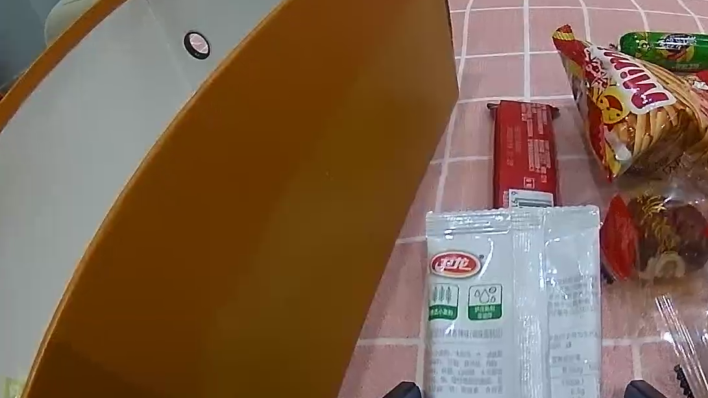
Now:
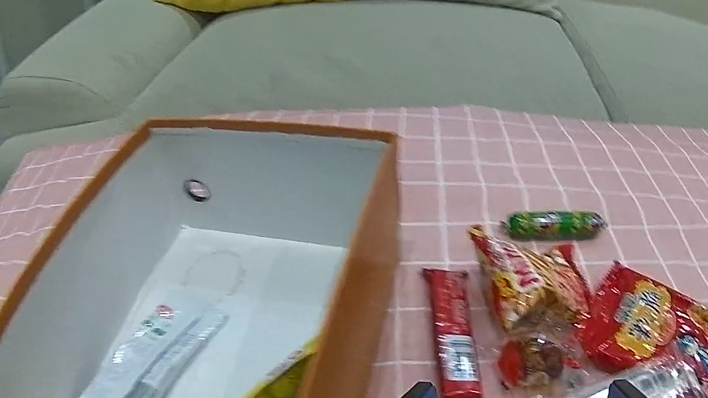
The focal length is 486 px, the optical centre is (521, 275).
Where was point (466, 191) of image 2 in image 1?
[560, 15]
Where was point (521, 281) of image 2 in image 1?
[636, 98]
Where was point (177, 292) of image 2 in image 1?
hidden
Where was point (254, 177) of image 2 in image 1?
[254, 7]
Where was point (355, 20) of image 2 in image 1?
out of view
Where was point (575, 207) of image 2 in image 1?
out of view
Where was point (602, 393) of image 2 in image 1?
out of view
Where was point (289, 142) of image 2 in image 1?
out of view
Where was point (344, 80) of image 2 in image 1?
out of view
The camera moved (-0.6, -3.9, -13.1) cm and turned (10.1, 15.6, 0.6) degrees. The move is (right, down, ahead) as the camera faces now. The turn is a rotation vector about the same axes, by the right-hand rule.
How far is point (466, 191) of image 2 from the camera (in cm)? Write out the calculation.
In image 1: (560, 15)
Lens distortion: too large to triangulate
Depth by eye ~ 43.8 cm
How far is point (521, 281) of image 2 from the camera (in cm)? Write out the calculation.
In image 1: (636, 98)
Lens distortion: too large to triangulate
Depth by eye ~ 31.6 cm
